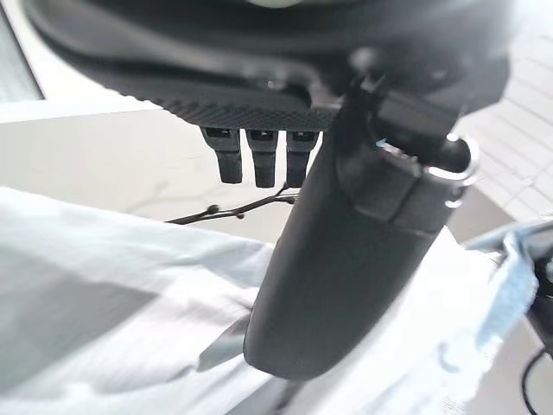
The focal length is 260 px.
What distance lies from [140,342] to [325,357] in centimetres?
14.1

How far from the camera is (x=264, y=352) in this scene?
0.091m

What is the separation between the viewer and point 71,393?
5.52 inches

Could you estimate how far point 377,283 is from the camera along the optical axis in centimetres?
6.5

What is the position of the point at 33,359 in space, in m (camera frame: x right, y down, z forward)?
(-0.149, 0.083, 0.150)

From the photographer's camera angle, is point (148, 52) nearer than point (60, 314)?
Yes

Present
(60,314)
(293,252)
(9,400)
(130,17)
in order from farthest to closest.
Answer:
1. (60,314)
2. (9,400)
3. (293,252)
4. (130,17)

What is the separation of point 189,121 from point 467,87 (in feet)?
0.215

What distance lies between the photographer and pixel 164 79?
0.182 feet

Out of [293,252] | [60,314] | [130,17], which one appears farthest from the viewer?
[60,314]

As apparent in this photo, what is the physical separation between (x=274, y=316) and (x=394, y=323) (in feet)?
0.590

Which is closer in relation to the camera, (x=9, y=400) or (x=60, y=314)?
(x=9, y=400)

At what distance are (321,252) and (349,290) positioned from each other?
1.4 centimetres

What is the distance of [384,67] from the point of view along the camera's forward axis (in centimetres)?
4.7

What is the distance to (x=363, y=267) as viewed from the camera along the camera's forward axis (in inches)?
2.49

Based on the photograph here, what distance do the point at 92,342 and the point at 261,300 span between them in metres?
0.149

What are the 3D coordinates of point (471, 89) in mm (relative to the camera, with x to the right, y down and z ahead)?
(33, -23, 47)

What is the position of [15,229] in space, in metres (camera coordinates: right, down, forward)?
(-0.203, 0.009, 0.193)

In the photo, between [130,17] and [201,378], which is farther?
[201,378]

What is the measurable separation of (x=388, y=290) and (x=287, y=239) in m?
0.029

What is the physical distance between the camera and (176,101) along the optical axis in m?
0.062

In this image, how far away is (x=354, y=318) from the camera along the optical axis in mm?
72

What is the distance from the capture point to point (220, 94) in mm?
58
